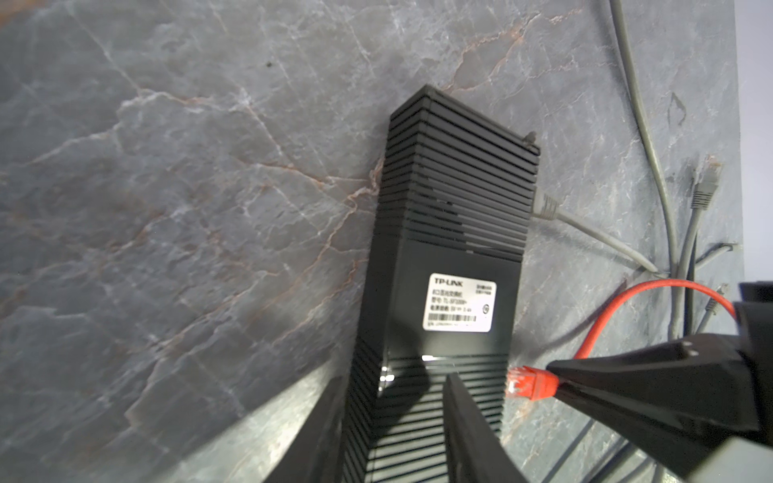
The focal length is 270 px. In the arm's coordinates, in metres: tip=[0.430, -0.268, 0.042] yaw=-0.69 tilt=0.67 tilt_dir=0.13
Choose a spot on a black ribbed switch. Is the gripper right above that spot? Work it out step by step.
Black ribbed switch: pixel (455, 200)
Going straight down, the gripper lands at: (389, 395)
Gap right in the image ≈ 0.027 m
Gap up in the image ≈ 0.064 m
Image right, in the arm's axes = (cos(yaw), sin(yaw)) = (cos(-0.69), sin(-0.69)) = (0.771, -0.637)
Image up, in the arm's axes = (-sin(yaw), cos(yaw)) = (0.637, 0.771)
Move = gap right × image right + gap up × image up = 0.027 × (0.771, -0.637) + 0.064 × (0.637, 0.771) = (0.062, 0.032) m
Goal = tip + move = (0.430, -0.268) + (0.062, 0.032) = (0.492, -0.236) m
Distance to move = √(0.062² + 0.032²) = 0.070 m
Lined up (within 0.02 m)? 0.070 ≥ 0.02, so no
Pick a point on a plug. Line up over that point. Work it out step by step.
Plug: pixel (528, 382)
Going straight down, the gripper lands at: (389, 395)
Gap right in the image ≈ 0.084 m
Gap up in the image ≈ -0.019 m (measured in the arm's xy plane; from this camera angle, the point appears above the landing spot)
Image right, in the arm's axes = (cos(yaw), sin(yaw)) = (cos(-0.69), sin(-0.69)) = (0.771, -0.637)
Image up, in the arm's axes = (-sin(yaw), cos(yaw)) = (0.637, 0.771)
Move = gap right × image right + gap up × image up = 0.084 × (0.771, -0.637) + (-0.019) × (0.637, 0.771) = (0.053, -0.068) m
Goal = tip + move = (0.430, -0.268) + (0.053, -0.068) = (0.483, -0.336) m
Distance to move = √(0.053² + (-0.068)²) = 0.086 m
Lined up before moving (within 0.02 m)? 0.086 ≥ 0.02, so no
